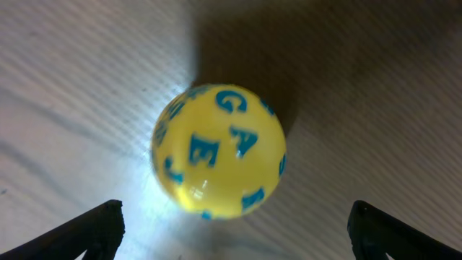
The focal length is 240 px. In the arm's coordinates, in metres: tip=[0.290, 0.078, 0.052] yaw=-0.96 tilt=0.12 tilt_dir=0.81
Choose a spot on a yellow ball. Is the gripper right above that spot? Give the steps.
Yellow ball: pixel (219, 141)
Going straight down, the gripper lands at: (230, 211)
Gap right in the picture ~ -0.005 m
Gap up in the picture ~ 0.030 m
Picture right, in the arm's axes = (cos(yaw), sin(yaw)) = (cos(-0.96), sin(-0.96)) = (0.574, -0.819)
Picture up, in the arm's axes = (-sin(yaw), cos(yaw)) = (0.819, 0.574)
Move = gap right * picture right + gap up * picture up = -0.005 * (0.574, -0.819) + 0.030 * (0.819, 0.574) = (0.022, 0.021) m
Goal = tip + move = (0.290, 0.078) + (0.022, 0.021) = (0.312, 0.099) m
Length of the move = sqrt(0.022**2 + 0.021**2) = 0.030 m
Lined up (within 0.02 m)? 0.030 >= 0.02, so no
